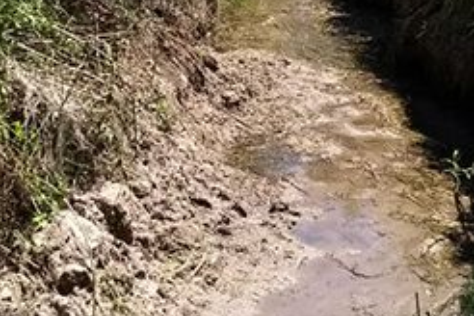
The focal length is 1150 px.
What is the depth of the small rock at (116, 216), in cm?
573.4
